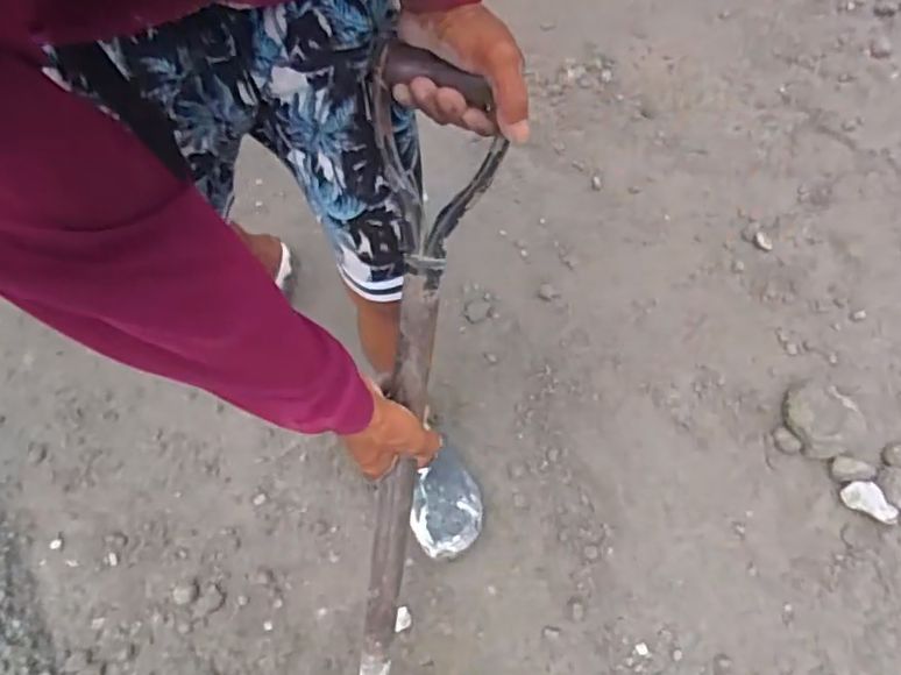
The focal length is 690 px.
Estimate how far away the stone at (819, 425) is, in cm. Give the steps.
Edges: (783, 420), (865, 420)
Real size ~ 13.0 cm
Size in pixels = 865 - 783 = 82 px
Depth = focal length * real size / size in pixels = 690 * 13.0 / 82 = 109.4 cm
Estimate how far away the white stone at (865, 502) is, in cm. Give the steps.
Edges: (841, 489), (898, 514)
Real size ~ 9.4 cm
Size in pixels = sqrt((898 - 841)**2 + (514 - 489)**2) = 62 px
Depth = focal length * real size / size in pixels = 690 * 9.4 / 62 = 104.6 cm
